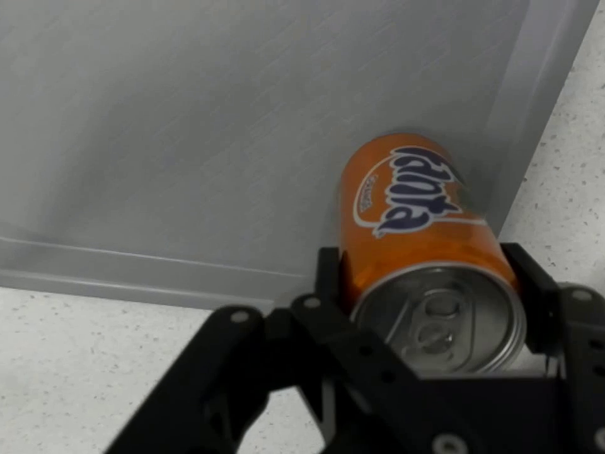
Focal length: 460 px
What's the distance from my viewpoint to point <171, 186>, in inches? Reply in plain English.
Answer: Judging by eye, point <171, 186> is 9.3 in from the camera.
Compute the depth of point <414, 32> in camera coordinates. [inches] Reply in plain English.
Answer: Point <414, 32> appears at a camera distance of 7.6 in.
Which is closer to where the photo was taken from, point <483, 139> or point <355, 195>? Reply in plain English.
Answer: Out of point <483, 139> and point <355, 195>, closest to the camera is point <355, 195>.
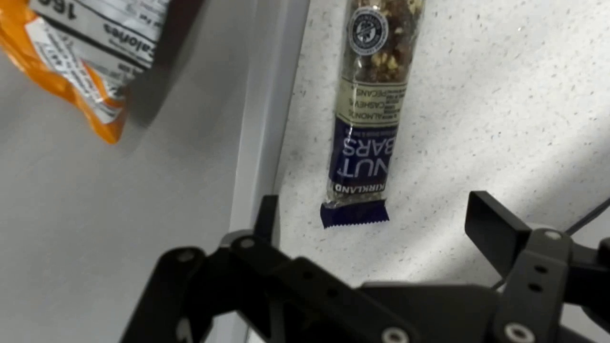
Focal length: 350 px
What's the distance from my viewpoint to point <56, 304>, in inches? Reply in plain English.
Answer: Judging by eye, point <56, 304> is 9.1 in from the camera.
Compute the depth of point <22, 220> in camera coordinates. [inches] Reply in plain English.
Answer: Point <22, 220> appears at a camera distance of 7.6 in.
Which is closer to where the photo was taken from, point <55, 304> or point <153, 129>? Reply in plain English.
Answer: Out of point <55, 304> and point <153, 129>, closest to the camera is point <153, 129>.
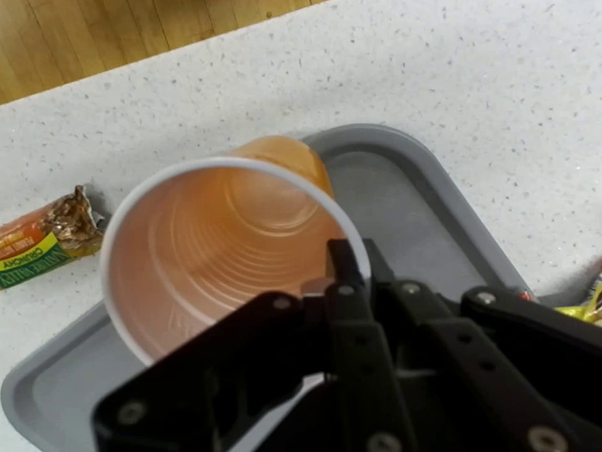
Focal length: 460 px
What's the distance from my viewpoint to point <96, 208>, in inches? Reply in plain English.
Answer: Judging by eye, point <96, 208> is 12.4 in from the camera.
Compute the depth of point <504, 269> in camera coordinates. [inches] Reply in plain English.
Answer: Point <504, 269> appears at a camera distance of 12.4 in.
